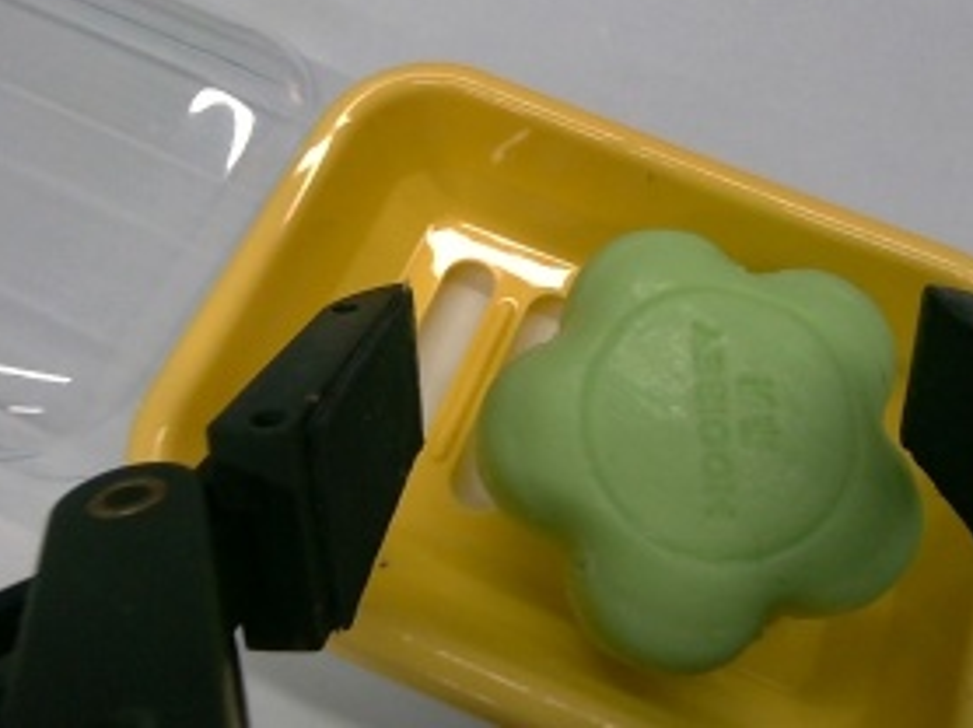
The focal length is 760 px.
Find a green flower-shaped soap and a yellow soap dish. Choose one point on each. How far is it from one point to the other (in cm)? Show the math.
Green flower-shaped soap: pixel (705, 467), depth: about 10.1 cm
Yellow soap dish: pixel (383, 152), depth: about 13.6 cm
Gap across the image: about 7.2 cm
Depth gap = 13.6 - 10.1 = 3.5 cm
Distance = sqrt(gap across the image^2 + depth gap^2) = sqrt(7.2^2 + 3.5^2) = 8.0 cm
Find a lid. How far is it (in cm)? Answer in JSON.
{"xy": [33, 239], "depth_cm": 15.5}
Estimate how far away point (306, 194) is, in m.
0.12
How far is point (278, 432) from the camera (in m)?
0.06
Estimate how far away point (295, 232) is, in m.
0.12
